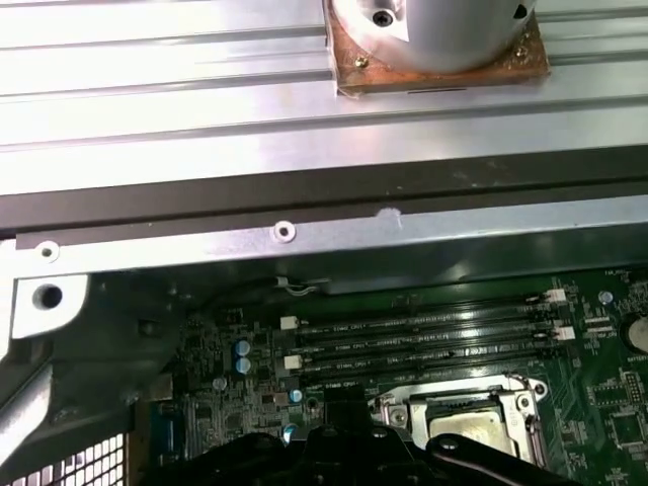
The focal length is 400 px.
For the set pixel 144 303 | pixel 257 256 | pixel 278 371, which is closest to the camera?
pixel 257 256

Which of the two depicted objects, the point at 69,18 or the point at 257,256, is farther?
the point at 69,18

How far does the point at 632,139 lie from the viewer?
11.28 inches

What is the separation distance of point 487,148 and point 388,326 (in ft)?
0.495

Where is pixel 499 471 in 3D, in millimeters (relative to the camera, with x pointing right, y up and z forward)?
(43, -54, 96)

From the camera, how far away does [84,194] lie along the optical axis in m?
0.086

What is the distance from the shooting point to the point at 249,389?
217mm

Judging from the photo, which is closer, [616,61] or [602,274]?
[602,274]

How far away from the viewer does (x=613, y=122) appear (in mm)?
289

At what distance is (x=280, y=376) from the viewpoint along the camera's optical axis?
21.4 cm

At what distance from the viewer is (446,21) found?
244 mm

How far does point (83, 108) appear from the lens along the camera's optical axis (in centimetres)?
27.7

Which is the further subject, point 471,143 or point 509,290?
point 471,143

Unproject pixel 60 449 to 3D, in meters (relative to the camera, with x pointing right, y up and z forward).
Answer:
(-0.087, -0.067, 0.132)

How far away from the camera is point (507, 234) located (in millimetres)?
88

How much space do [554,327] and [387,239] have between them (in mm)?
179

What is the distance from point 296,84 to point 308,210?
0.754 ft

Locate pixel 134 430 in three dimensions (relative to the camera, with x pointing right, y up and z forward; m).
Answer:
(-0.086, -0.084, 0.183)

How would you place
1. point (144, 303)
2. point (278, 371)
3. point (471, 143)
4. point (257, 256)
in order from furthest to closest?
point (471, 143) → point (278, 371) → point (144, 303) → point (257, 256)

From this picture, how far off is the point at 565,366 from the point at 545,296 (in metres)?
0.043

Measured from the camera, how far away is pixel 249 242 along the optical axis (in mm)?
85

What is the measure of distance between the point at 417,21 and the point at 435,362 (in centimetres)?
20.8
